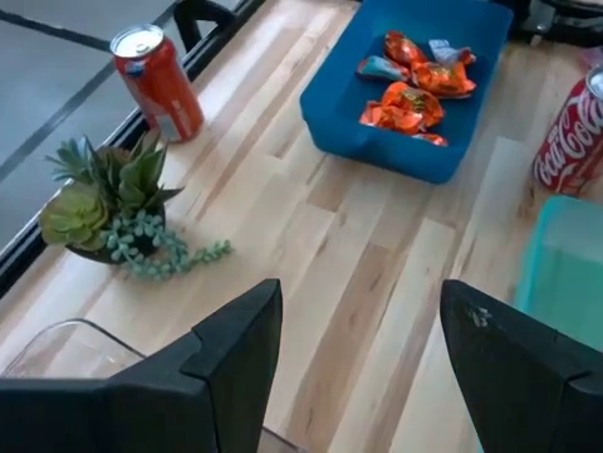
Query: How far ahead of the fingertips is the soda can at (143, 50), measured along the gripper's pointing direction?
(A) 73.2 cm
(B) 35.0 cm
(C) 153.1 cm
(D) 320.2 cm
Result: B
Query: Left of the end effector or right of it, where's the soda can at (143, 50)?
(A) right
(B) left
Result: B
